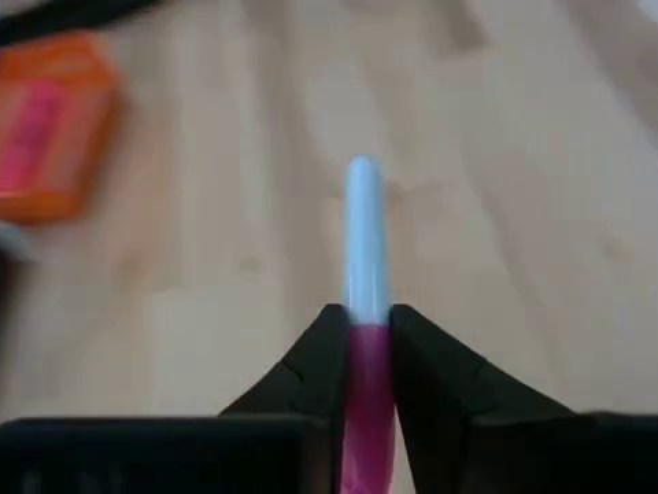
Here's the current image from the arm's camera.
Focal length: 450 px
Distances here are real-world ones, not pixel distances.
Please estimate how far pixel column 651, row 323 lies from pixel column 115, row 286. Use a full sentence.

Taking depth into account, pixel column 651, row 323 and pixel column 115, row 286 are 306 millimeters apart.

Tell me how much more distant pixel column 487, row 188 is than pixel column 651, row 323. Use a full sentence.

Pixel column 487, row 188 is farther from the camera than pixel column 651, row 323 by 52 millimeters.

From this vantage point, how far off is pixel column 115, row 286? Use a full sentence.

The image puts pixel column 115, row 286 at a depth of 299 millimeters.

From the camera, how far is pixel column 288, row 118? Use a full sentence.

Pixel column 288, row 118 has a depth from the camera of 318 millimeters.

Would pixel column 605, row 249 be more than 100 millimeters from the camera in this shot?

Yep

